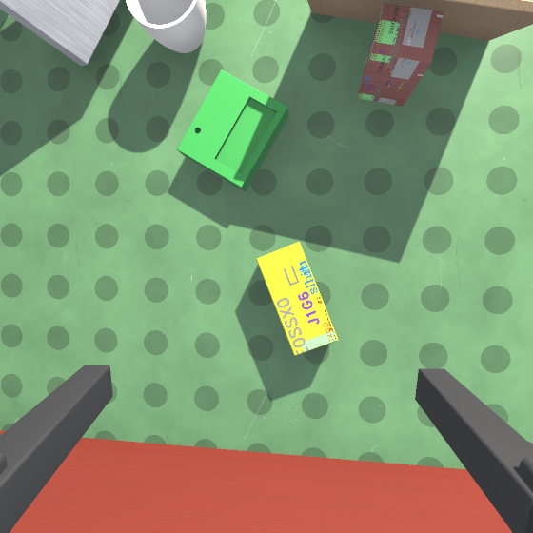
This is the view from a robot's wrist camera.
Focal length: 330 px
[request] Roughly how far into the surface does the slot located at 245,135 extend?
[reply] 0.4 centimeters.
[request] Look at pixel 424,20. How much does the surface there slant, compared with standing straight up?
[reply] 90 degrees.
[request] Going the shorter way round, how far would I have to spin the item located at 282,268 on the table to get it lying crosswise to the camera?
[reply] 68 degrees.
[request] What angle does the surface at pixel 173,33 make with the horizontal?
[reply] 85 degrees.
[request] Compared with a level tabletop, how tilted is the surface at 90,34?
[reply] 48 degrees.
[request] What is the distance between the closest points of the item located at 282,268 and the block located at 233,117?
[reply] 6.5 centimeters.
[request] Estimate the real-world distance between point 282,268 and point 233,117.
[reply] 14.3 centimeters.
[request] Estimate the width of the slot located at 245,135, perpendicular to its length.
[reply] 2.9 centimeters.
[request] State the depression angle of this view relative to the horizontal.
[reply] 83 degrees.
